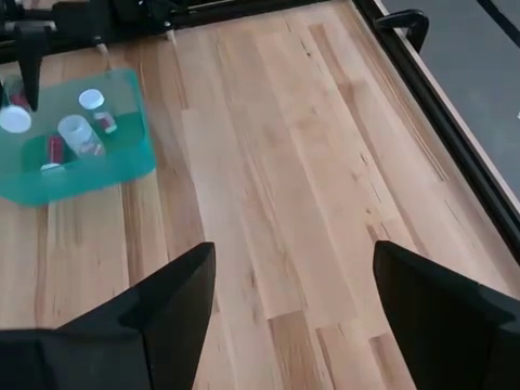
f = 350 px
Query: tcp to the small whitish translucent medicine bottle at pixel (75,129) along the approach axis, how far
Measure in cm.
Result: 30.8 centimeters.
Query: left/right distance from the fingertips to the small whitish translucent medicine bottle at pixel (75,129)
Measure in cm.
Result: Left by 23.2 centimeters.
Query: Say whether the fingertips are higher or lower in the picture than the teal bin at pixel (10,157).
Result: Lower.
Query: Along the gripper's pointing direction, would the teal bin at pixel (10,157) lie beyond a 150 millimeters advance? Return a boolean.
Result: True
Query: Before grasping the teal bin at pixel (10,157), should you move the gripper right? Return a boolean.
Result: False
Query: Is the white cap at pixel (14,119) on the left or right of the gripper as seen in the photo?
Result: Left.
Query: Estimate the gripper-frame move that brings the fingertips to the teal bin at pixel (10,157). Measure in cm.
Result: Left by 31.7 centimeters / down by 4.9 centimeters / forward by 30.8 centimeters.
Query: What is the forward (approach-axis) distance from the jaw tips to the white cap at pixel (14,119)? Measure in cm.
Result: 26.4 centimeters.
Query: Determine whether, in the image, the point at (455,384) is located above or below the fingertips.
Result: Below.
